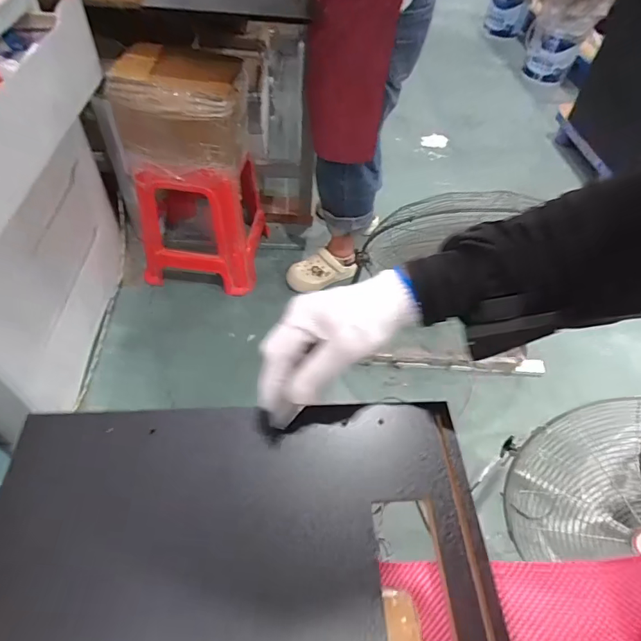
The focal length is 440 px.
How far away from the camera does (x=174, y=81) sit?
3.390 ft

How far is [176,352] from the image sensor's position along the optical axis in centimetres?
126.9

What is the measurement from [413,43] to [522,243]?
876 millimetres

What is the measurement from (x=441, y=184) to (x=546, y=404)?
1296 millimetres

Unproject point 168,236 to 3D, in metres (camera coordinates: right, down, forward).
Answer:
(-0.534, -0.295, 1.551)

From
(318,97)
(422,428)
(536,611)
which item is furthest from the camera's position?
(318,97)

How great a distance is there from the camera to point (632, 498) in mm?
836

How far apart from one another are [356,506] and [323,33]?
3.237ft

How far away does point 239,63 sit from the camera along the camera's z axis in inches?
43.00

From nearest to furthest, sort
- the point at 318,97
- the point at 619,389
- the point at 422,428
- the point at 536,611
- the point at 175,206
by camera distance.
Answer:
the point at 536,611 < the point at 422,428 < the point at 619,389 < the point at 318,97 < the point at 175,206

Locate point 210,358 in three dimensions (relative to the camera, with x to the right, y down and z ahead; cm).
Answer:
(-32.1, 11.1, 128.6)

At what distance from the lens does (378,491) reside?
1.167ft

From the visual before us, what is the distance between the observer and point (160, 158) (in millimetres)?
1105

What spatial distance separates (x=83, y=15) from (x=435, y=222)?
31.47 inches

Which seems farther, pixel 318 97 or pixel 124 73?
pixel 318 97

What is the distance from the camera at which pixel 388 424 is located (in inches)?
14.87

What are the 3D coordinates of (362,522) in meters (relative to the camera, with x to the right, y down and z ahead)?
(0.033, 0.160, 0.348)

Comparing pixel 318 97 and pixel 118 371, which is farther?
pixel 318 97

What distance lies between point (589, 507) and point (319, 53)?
1168 millimetres

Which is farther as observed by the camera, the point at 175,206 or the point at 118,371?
the point at 175,206

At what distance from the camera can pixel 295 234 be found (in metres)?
1.648

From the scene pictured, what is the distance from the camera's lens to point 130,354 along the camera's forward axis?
1.216m

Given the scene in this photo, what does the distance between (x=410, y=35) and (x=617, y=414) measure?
906 mm
